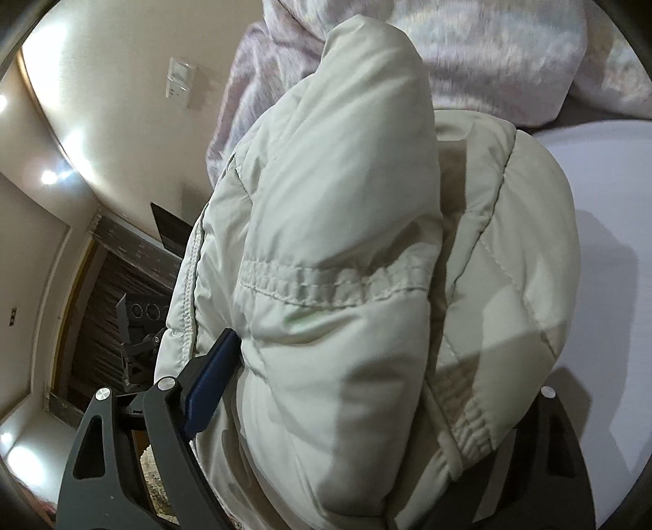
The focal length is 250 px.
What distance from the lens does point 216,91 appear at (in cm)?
47.0

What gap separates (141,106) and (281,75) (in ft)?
2.333

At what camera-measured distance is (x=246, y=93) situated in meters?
0.340

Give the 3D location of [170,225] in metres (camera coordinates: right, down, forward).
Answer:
(-0.776, -0.199, 1.083)

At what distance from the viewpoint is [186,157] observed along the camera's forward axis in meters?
0.798

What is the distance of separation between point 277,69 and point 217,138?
26.0cm

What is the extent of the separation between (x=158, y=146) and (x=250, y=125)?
0.729 m

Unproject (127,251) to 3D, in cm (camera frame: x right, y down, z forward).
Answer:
(-259.1, -17.2, 255.5)

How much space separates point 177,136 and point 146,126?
18.7 centimetres

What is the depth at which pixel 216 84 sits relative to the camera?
0.445m

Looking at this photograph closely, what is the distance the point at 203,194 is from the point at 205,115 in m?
0.535

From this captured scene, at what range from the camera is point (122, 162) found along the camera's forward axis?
1.030 metres

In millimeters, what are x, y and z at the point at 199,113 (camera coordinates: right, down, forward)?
(-357, -433, 558)

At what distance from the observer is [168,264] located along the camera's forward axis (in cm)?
279.3

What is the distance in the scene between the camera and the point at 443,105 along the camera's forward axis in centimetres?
17.9

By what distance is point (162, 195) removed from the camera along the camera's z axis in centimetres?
125.7

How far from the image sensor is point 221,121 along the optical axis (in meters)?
0.421
